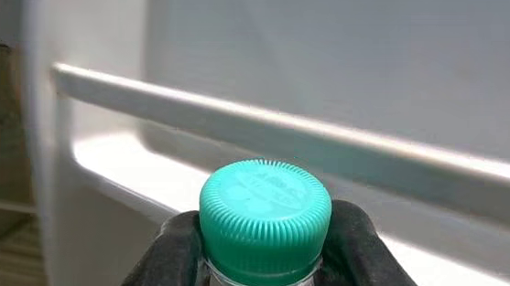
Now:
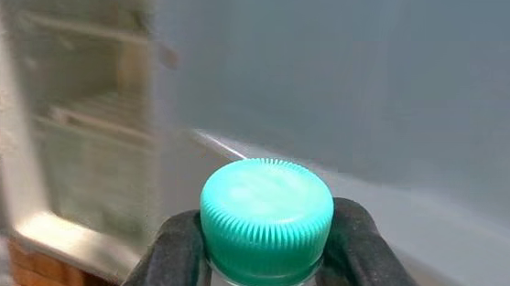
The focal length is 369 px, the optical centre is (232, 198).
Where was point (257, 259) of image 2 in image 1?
moved
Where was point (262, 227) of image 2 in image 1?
moved
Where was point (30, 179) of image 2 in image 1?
out of view
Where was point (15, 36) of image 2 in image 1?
out of view
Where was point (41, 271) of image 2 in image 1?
out of view
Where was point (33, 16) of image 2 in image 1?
out of view
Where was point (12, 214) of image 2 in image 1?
out of view
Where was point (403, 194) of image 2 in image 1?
out of view
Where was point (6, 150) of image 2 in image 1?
out of view
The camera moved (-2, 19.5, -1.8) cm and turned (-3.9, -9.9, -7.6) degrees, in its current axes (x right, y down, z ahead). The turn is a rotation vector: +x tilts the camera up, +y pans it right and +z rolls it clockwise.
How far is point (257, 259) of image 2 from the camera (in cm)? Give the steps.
Same point in image 1: it moved, so can't triangulate
Estimated depth ~ 7.4 cm
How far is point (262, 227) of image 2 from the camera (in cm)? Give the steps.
Same point in image 1: it moved, so can't triangulate
Estimated depth ~ 7.2 cm
